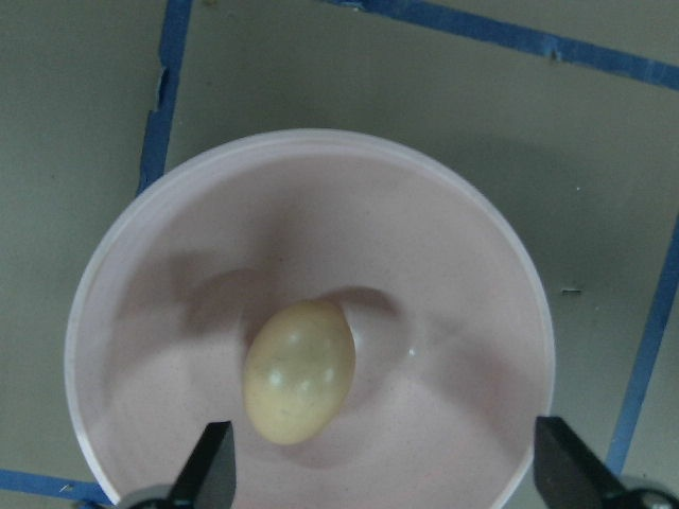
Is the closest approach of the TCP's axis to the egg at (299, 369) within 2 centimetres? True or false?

false

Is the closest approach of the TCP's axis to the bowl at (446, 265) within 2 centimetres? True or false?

false

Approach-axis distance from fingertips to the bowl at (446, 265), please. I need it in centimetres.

3.9 centimetres

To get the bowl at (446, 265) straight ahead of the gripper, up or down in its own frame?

up

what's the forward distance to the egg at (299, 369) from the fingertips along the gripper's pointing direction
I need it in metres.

0.023 metres

